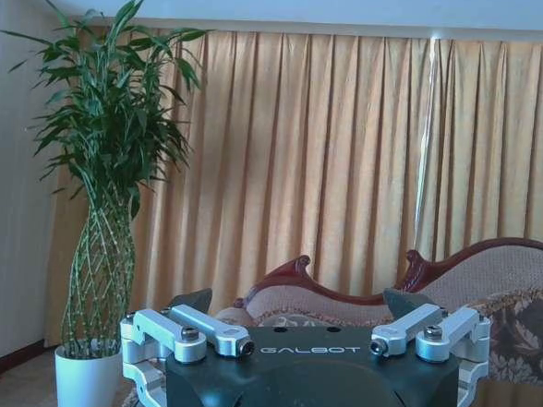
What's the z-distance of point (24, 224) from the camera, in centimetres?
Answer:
236.7 cm.
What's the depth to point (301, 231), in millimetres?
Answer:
2463 mm.
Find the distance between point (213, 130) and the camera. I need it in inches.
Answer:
100.2 in.
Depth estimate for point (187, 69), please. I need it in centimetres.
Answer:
211.1 cm.
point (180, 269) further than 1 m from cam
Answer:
Yep.
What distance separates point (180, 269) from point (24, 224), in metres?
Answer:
1.032 m.
